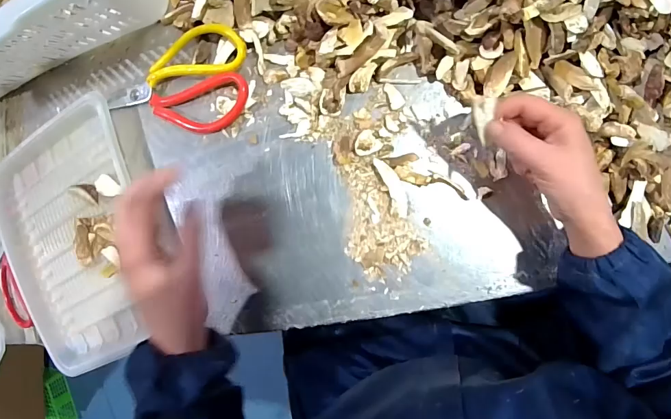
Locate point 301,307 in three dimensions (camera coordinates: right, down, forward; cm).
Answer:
(-3.4, 9.4, 40.1)

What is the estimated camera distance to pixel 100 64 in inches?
16.04

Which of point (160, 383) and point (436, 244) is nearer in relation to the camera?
point (160, 383)

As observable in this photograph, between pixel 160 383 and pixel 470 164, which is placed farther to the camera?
pixel 470 164

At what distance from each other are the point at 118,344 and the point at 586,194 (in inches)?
19.02

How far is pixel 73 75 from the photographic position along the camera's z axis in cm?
41.2

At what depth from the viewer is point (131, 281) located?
0.951 feet

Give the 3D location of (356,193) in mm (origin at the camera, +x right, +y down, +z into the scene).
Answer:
(19, -14, 383)

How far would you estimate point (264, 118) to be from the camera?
391 mm

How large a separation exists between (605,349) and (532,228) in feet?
0.451

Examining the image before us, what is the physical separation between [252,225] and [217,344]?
12.5 cm

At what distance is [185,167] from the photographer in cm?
40.1

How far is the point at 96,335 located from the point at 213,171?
24.5cm

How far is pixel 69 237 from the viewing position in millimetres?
407

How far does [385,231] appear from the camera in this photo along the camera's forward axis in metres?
0.380

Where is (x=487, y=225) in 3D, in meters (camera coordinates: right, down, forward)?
(0.142, 0.014, 0.378)

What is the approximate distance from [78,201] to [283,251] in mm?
242

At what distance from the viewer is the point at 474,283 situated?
38.3 centimetres

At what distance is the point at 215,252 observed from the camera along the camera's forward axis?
15.92 inches

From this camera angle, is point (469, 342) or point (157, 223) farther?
point (469, 342)

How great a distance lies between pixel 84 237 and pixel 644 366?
55.4 cm
